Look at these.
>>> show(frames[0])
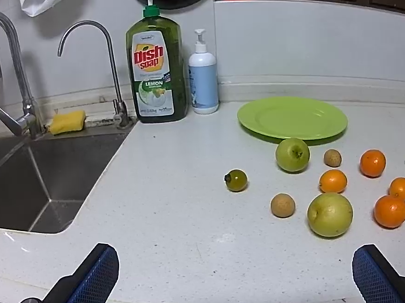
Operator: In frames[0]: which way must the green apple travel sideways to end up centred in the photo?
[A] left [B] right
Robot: A
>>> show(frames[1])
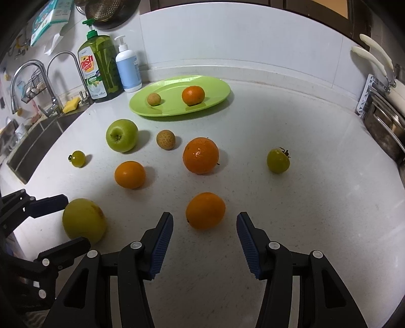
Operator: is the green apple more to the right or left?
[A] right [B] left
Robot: B
